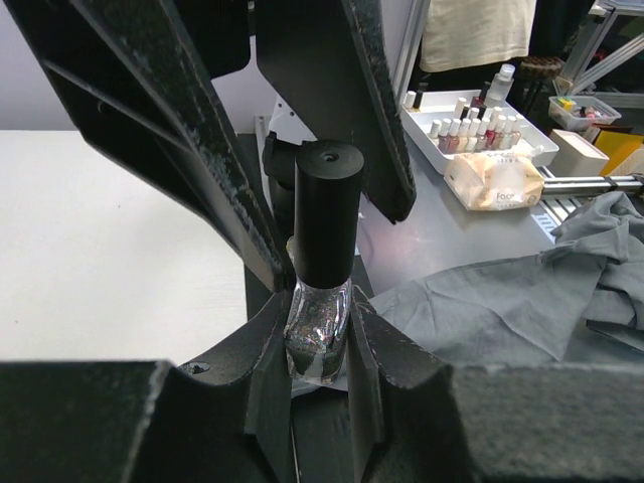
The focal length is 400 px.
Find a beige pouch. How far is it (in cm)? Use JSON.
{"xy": [490, 181], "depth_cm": 65.3}
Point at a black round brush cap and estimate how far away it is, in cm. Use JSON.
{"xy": [327, 165], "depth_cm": 8.2}
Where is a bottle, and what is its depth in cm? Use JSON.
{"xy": [499, 88], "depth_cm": 86.0}
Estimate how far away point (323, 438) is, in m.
0.39
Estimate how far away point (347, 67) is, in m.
0.10
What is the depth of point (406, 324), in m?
0.43
